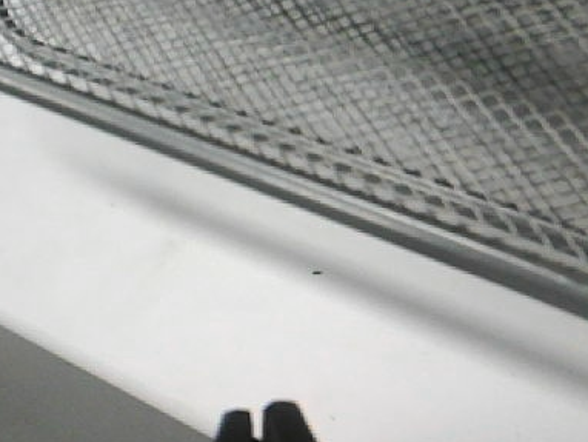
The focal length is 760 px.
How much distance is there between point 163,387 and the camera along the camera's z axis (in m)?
0.247

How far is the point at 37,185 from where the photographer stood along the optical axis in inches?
10.87

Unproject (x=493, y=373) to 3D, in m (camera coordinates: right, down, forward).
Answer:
(0.057, 0.044, 0.220)

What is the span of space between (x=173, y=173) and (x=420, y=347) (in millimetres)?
104

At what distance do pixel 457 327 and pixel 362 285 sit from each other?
3.1 cm

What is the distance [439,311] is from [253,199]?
2.79 inches

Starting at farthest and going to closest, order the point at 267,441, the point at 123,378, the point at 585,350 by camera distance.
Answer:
the point at 123,378 → the point at 585,350 → the point at 267,441

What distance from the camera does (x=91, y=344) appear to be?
10.13 inches

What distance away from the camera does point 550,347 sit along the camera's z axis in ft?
0.714

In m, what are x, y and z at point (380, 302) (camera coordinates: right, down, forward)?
(0.027, 0.025, 0.233)

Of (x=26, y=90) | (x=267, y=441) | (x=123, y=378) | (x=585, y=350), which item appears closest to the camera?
(x=267, y=441)

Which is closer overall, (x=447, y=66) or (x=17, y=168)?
(x=447, y=66)

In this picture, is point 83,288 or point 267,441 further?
point 83,288

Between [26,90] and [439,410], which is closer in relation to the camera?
[26,90]

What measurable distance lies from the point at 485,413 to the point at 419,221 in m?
0.078

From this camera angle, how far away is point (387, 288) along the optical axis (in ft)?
0.766

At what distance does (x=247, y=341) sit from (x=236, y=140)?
85 millimetres

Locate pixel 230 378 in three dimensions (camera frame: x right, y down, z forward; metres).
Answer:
(-0.021, 0.051, 0.241)

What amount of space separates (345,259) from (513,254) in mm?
77

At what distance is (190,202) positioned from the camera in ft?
0.849

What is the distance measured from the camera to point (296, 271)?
24.2cm

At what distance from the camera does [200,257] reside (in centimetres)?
25.3

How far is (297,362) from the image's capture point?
0.236 m
